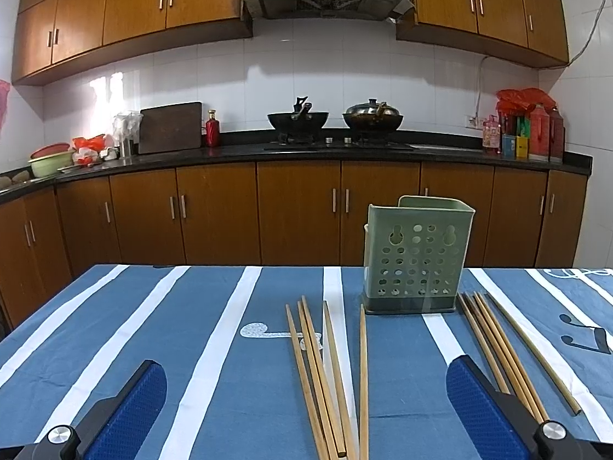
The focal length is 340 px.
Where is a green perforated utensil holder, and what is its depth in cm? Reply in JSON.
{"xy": [417, 253], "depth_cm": 39.9}
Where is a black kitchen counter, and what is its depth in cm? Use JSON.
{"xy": [253, 154], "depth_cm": 143.3}
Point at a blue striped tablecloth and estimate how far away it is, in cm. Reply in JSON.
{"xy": [221, 401], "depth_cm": 28.7}
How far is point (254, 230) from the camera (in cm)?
156.1
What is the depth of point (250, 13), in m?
1.525
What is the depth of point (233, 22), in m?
1.396
